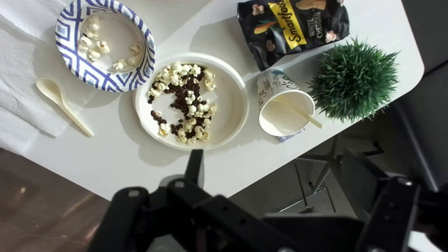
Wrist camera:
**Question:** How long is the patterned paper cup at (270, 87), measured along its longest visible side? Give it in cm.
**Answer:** Approx. 12.8 cm

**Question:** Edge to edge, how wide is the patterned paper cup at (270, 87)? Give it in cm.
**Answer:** Approx. 8.5 cm

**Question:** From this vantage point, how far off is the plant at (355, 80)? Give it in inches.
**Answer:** Approx. 15.1 in

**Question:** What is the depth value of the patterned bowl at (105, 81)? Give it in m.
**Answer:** Approx. 0.447 m

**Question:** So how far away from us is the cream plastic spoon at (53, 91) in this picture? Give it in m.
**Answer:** Approx. 0.475 m

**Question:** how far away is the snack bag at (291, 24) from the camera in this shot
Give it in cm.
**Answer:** Approx. 40.8 cm

